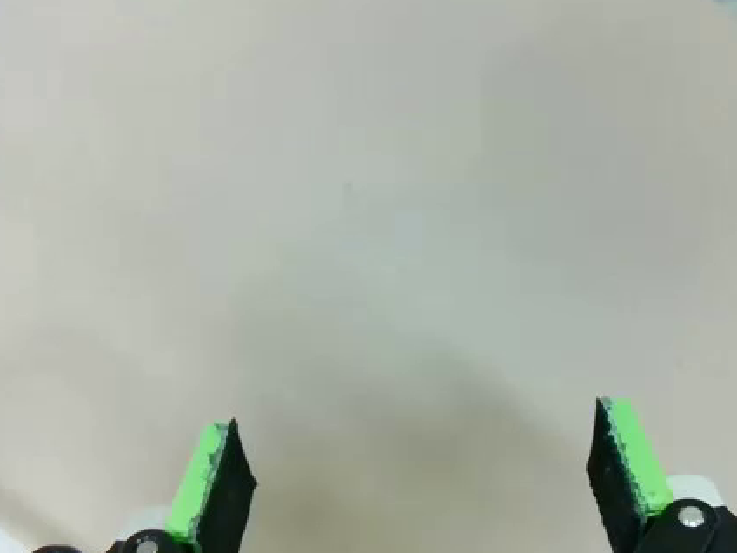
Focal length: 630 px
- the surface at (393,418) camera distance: 24.1 cm.
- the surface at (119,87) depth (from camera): 24.6 cm.
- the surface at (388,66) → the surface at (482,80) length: 4.1 cm.
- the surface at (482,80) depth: 26.1 cm.
